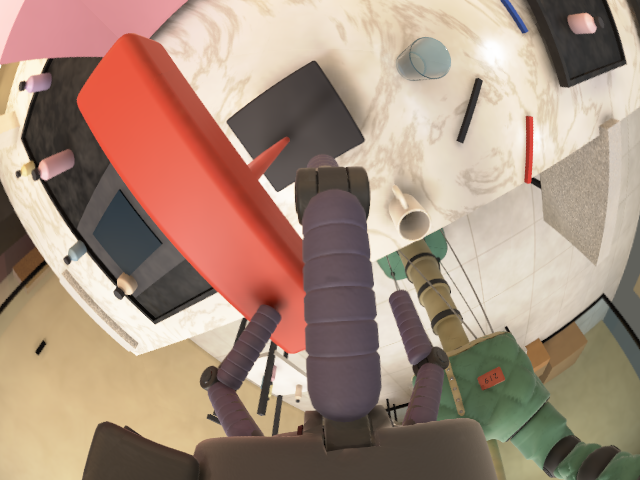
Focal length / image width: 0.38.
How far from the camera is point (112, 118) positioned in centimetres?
7.6

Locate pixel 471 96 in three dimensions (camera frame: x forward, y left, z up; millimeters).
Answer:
(370, -310, 293)

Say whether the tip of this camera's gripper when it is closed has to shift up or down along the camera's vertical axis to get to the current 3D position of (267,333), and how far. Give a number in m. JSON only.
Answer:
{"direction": "down", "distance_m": 0.032}

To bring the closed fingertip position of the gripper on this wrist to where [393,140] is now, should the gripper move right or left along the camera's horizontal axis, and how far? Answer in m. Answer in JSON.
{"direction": "right", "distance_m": 0.143}

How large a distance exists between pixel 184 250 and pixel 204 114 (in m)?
0.071

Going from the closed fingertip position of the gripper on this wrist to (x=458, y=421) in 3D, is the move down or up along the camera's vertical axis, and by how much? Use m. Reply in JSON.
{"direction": "down", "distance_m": 0.021}

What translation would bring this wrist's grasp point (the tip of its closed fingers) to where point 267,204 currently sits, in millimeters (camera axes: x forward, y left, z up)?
(-5, 30, 35)

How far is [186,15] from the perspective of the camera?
0.963 feet

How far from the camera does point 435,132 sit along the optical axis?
1.388 feet

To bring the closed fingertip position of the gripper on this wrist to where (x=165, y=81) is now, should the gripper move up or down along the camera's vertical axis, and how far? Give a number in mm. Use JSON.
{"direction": "up", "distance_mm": 88}

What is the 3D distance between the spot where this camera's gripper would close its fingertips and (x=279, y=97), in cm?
32.4

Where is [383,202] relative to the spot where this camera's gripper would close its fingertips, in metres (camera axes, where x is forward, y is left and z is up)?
(0.379, -0.134, 0.097)

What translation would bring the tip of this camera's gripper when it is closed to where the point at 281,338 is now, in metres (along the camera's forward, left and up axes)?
(0.016, 0.027, -0.047)

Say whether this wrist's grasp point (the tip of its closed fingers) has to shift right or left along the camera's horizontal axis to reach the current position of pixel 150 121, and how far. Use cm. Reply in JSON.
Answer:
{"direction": "left", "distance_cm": 7.8}

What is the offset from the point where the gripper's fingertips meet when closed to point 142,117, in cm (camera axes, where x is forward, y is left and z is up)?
(-5.1, 8.2, 7.1)

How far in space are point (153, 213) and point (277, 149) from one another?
0.154 m

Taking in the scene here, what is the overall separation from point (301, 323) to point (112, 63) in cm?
17.7

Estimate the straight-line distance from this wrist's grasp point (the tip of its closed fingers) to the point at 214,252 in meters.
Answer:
0.058

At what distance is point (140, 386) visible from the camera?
144.2 centimetres

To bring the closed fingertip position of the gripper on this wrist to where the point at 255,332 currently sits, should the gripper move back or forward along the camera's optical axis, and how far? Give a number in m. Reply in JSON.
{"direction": "back", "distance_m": 0.017}
